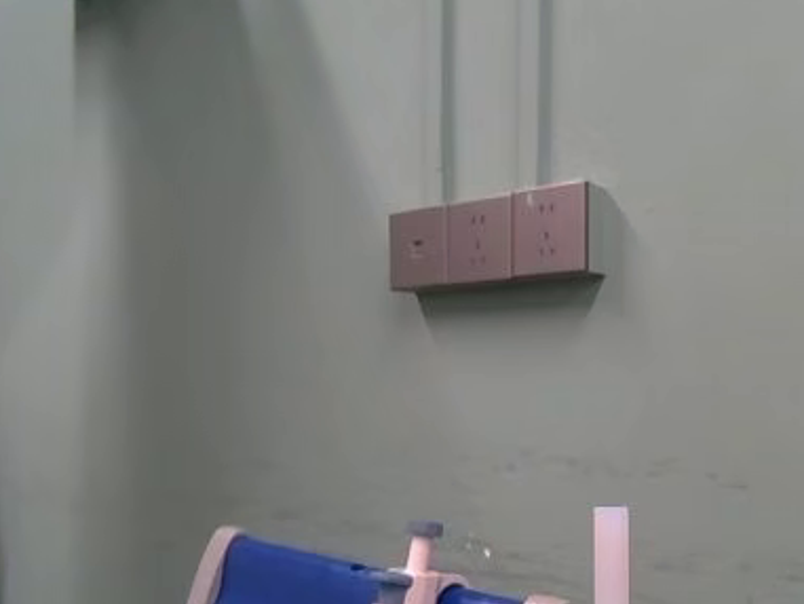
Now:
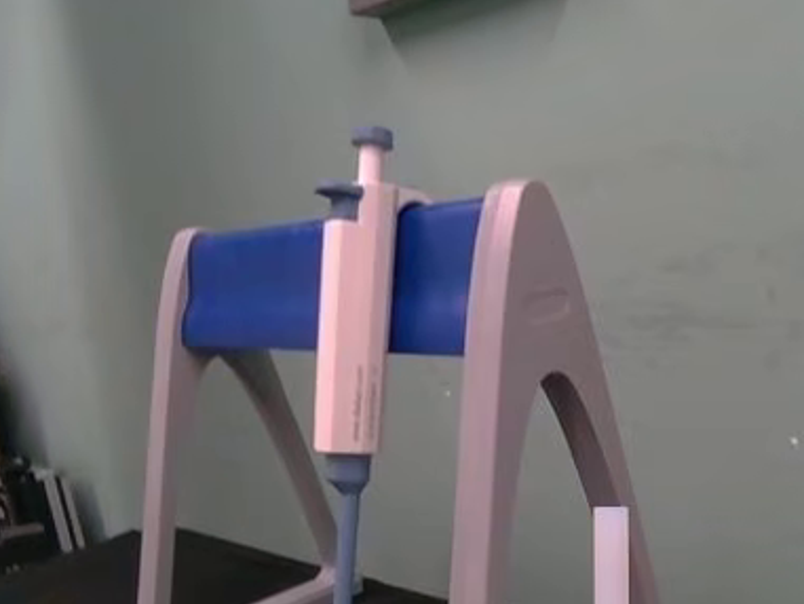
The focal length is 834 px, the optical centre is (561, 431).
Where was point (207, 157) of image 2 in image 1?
[231, 374]
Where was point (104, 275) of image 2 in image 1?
[105, 458]
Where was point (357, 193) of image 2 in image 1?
[406, 583]
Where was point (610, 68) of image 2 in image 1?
[622, 381]
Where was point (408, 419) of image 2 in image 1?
out of view
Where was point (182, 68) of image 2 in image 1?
[222, 293]
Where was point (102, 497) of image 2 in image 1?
out of view
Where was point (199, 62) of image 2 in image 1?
[239, 291]
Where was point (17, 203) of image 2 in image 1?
[33, 374]
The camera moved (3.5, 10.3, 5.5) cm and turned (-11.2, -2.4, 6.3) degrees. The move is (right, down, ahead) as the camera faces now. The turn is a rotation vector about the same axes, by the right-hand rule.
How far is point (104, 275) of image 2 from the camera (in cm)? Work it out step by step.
Match in image 1: (105, 458)
Lens distortion: small
Without the rotation = (105, 458) rotated by (11.2, 2.4, -6.3) degrees = (143, 343)
Disparity in y = 343 − 275 = 68 px
Pixels from centre = 343 − 431 = -88 px
Depth = (focal length × move down − pixels from centre × move ahead) ÷ disparity = (834 × 10.3 − (-88) × 5.5) ÷ 68 = (8590.2 − (-484)) ÷ 68 = 9074.2 ÷ 68 = 133.4 cm
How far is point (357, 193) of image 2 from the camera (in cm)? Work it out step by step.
Match in image 1: (406, 583)
Lens distortion: small
Without the rotation = (406, 583) rotated by (11.2, 2.4, -6.3) degrees = (453, 432)
Disparity in y = 432 − 193 = 239 px
Pixels from centre = 432 − 431 = 1 px
Depth = (focal length × move down − pixels from centre × move ahead) ÷ disparity = (834 × 10.3 − 1 × 5.5) ÷ 239 = (8590.2 − 5.5) ÷ 239 = 8584.7 ÷ 239 = 35.9 cm
